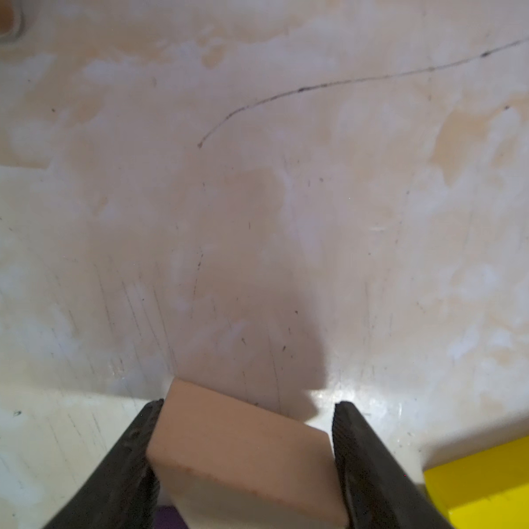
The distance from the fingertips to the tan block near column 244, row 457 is 19 mm.
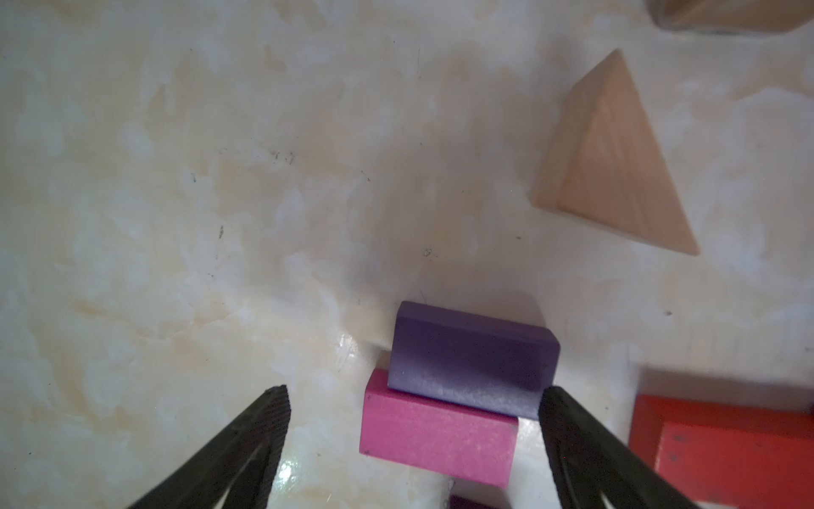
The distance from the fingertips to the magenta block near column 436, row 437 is 29 mm.
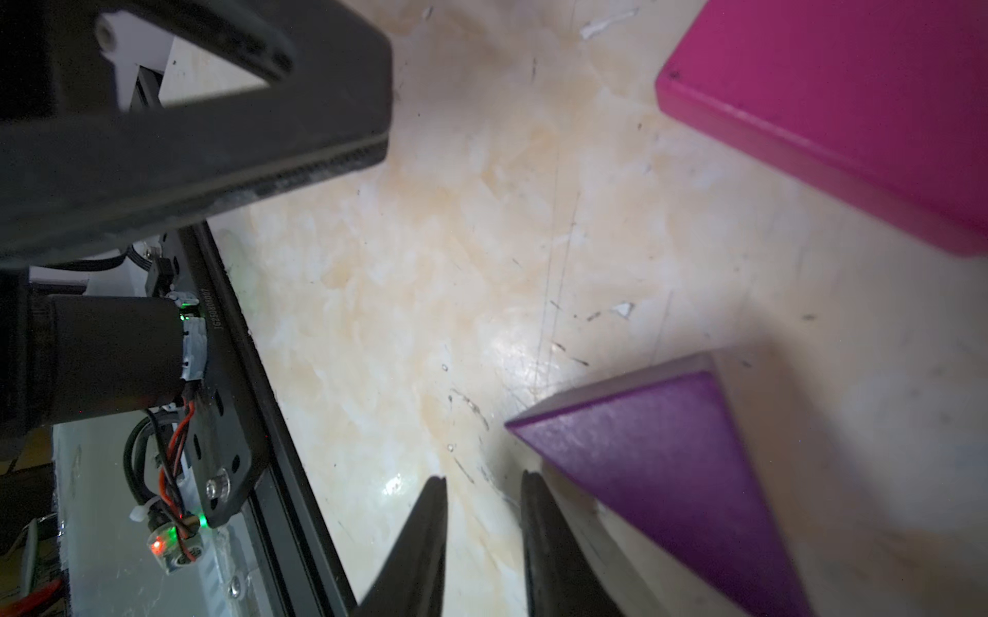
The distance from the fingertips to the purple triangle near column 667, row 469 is 53 mm.
